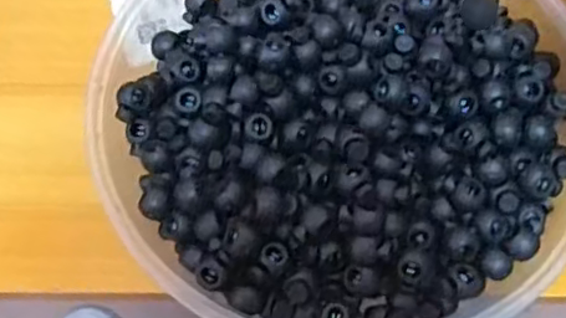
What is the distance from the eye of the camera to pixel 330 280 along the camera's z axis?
1.059 feet

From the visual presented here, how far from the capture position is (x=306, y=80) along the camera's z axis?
1.126 feet

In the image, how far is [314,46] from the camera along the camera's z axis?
1.108 feet

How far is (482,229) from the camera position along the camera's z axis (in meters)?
0.33

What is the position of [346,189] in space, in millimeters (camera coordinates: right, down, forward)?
(27, 13, 315)

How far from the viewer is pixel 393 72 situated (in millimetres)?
333

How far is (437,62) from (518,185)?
0.214 feet

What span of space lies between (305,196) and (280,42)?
73 millimetres

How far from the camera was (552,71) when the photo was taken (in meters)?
0.34

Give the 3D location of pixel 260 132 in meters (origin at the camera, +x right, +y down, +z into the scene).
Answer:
(-0.010, -0.012, 0.333)

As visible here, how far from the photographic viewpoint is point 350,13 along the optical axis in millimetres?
358

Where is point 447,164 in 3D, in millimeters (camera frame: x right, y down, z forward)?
(74, 2, 335)

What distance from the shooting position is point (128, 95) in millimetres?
345

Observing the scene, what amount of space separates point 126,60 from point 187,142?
0.08m

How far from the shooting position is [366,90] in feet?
1.09
